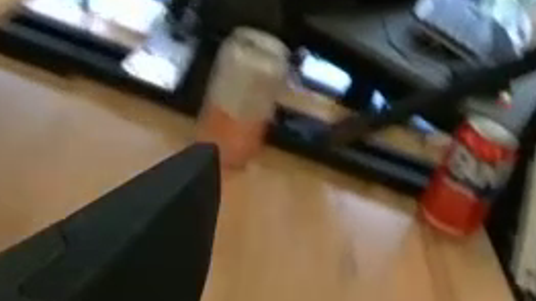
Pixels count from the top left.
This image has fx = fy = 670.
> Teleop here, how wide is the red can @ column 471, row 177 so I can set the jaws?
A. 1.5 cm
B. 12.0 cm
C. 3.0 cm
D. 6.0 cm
D. 6.0 cm
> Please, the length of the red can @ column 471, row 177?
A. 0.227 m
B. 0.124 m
B. 0.124 m
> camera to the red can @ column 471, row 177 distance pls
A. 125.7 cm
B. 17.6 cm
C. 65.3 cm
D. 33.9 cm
C. 65.3 cm
